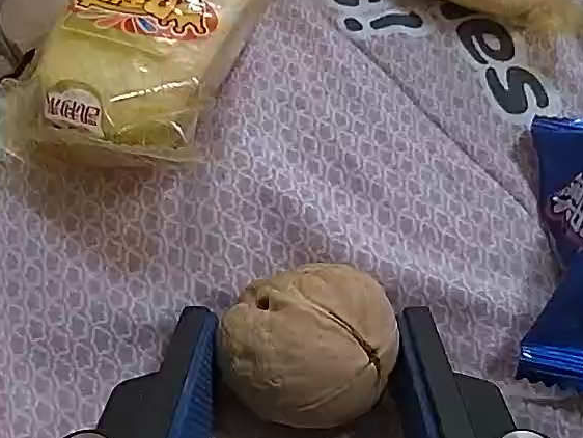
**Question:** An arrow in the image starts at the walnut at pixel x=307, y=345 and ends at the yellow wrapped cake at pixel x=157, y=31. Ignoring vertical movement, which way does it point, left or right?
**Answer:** left

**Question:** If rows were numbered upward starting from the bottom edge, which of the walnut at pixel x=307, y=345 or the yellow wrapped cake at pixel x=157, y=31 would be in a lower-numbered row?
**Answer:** the walnut

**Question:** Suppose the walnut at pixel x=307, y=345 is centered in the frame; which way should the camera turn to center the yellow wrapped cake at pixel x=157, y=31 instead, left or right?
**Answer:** left

